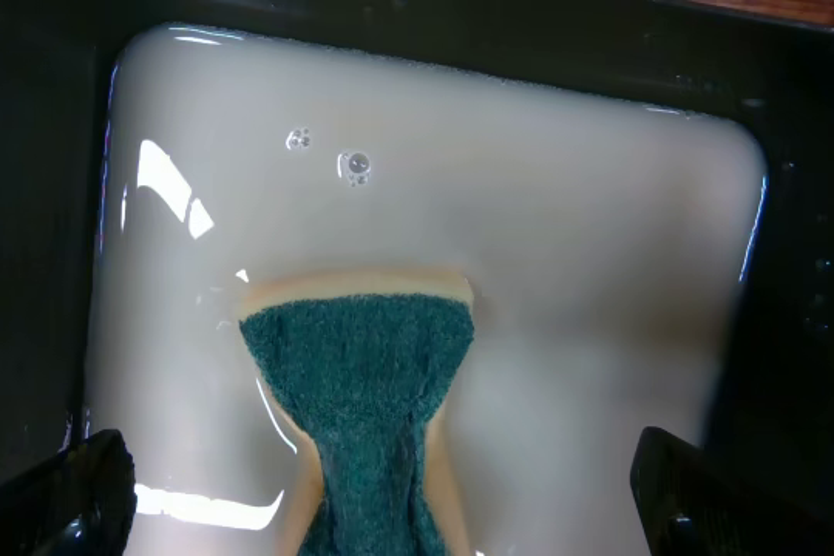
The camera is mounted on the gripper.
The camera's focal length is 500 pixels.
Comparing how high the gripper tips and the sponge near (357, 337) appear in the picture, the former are lower.
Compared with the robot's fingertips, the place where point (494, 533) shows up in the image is lower.
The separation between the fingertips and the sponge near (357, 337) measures 25 millimeters.
